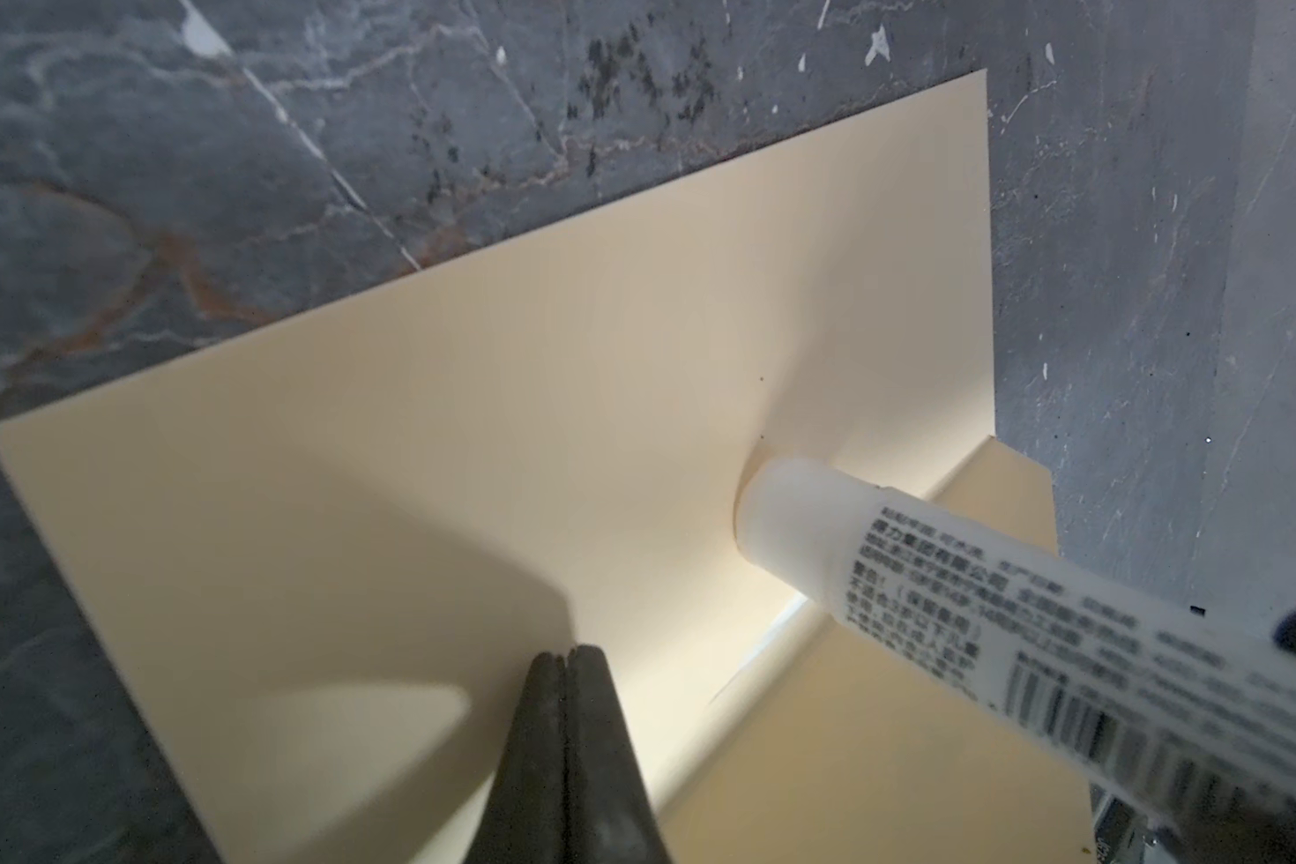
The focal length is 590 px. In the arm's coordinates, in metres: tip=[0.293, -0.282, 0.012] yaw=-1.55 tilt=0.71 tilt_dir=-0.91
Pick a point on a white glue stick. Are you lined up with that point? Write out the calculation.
White glue stick: pixel (1205, 724)
Going straight down, the gripper lands at: (548, 681)
Error right in the picture ≈ 0.047 m
Error up in the picture ≈ 0.011 m (measured in the arm's xy plane; from this camera angle, the point appears below the landing spot)
Picture right, in the arm's axes = (cos(yaw), sin(yaw)) = (cos(-1.55), sin(-1.55)) = (0.021, -1.000)
Picture up, in the arm's axes = (-sin(yaw), cos(yaw)) = (1.000, 0.021)
Move = error right * picture right + error up * picture up = 0.047 * (0.021, -1.000) + 0.011 * (1.000, 0.021) = (0.012, -0.047) m
New position = tip + move = (0.293, -0.282) + (0.012, -0.047) = (0.305, -0.329) m
Distance to move = sqrt(0.012^2 + (-0.047)^2) = 0.049 m
Lined up (within 0.02 m)? 0.049 >= 0.02, so no
